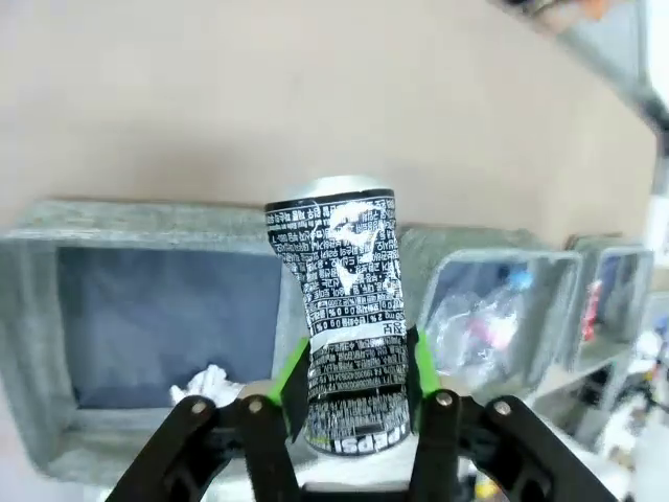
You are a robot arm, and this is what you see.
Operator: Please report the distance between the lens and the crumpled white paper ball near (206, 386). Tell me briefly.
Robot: Depth: 12.9 in.
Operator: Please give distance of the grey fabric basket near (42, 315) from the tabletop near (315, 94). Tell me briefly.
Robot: Just about 12.1 in.
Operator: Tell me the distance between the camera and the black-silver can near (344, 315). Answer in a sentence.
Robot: I'd estimate 5.1 in.
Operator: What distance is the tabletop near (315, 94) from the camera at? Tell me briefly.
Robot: 12.3 in.
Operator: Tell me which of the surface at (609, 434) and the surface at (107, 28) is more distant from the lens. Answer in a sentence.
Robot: The farther one is the surface at (609, 434).
